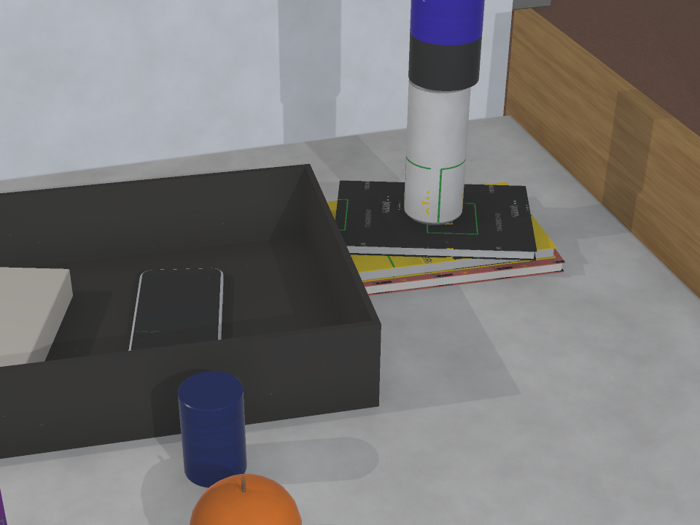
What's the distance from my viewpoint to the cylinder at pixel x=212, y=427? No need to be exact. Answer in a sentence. It's roughly 31 inches from the lens.
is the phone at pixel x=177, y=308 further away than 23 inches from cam yes
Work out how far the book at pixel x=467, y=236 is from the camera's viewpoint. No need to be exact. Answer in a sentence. It's roughly 41 inches from the lens.
